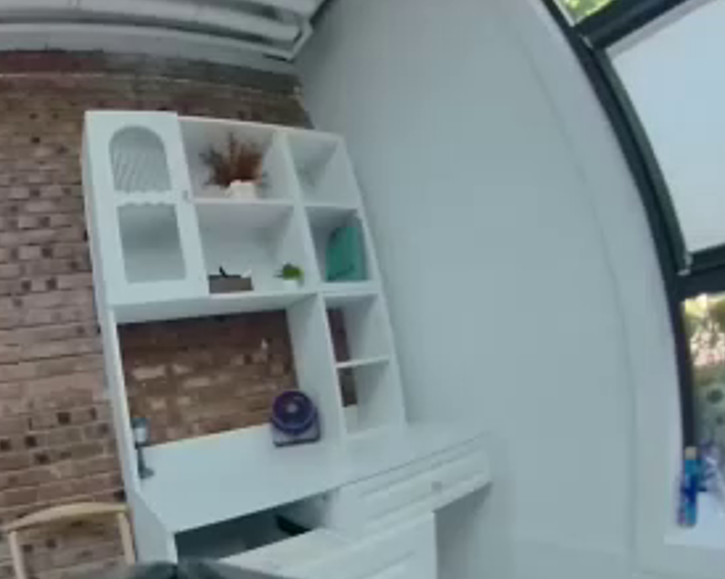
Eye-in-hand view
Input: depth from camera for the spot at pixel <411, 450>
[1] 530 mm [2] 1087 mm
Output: 2
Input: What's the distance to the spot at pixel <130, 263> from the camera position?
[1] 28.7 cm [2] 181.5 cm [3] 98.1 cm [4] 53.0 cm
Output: 3
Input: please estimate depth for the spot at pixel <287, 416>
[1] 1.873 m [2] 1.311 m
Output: 2
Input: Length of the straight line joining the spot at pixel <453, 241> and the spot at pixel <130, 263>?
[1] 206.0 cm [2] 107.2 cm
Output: 2
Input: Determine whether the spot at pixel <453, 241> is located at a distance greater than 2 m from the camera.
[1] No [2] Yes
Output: 1
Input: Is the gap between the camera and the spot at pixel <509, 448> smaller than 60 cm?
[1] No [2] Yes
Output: 1
